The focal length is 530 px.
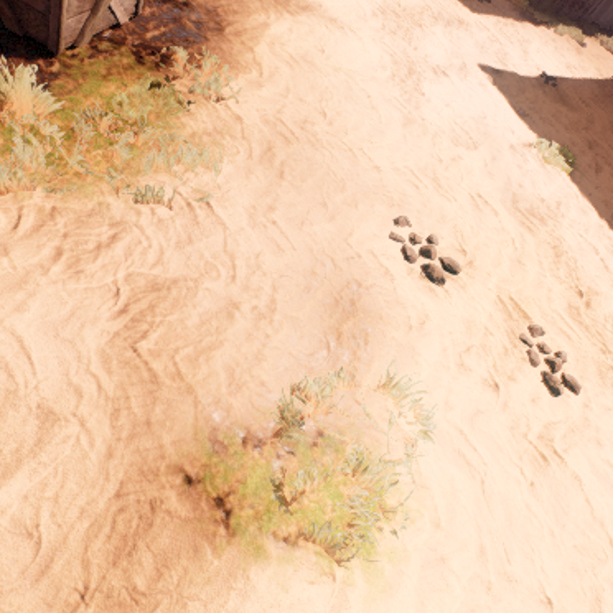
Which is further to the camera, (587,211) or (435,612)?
(587,211)

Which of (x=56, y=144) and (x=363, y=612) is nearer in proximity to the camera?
(x=363, y=612)

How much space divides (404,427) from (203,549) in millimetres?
1466

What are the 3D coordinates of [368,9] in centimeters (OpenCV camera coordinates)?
(92, -446, 767)

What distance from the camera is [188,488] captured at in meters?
2.70

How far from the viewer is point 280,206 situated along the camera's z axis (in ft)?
13.8

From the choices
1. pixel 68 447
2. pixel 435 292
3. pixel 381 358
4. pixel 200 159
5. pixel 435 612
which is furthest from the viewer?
pixel 435 292

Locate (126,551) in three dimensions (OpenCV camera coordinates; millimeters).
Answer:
(-821, 1101, 2435)

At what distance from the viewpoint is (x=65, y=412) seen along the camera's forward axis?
8.77ft

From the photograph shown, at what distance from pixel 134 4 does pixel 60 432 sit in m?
4.30

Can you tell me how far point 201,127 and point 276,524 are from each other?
325cm

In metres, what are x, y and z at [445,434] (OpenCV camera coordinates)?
(0.92, 0.84, 3.59)

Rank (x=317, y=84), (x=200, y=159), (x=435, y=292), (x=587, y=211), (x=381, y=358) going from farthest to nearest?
(x=587, y=211) → (x=317, y=84) → (x=435, y=292) → (x=200, y=159) → (x=381, y=358)

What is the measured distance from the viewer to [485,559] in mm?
3179

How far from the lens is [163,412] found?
2882 mm

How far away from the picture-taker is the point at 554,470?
3834mm

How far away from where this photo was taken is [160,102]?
14.3ft

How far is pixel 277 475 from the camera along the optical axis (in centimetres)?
293

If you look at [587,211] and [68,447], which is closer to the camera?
[68,447]

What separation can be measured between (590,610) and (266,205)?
135 inches

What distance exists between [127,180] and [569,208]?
5145 millimetres

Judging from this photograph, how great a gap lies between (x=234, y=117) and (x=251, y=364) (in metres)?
2.57

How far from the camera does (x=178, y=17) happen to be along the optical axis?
5.49m
